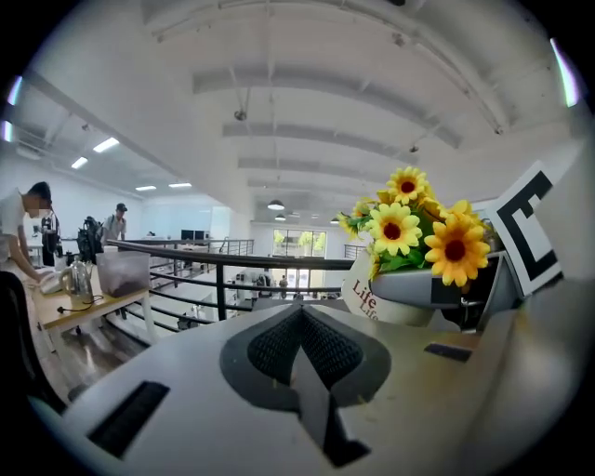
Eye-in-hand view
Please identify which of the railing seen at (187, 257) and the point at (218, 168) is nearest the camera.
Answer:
The railing seen at (187, 257) sits closer.
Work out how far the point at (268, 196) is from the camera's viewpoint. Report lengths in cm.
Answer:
Somewhere near 680 centimeters.
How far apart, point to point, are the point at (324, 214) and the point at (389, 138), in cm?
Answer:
Best guess: 505 centimeters.
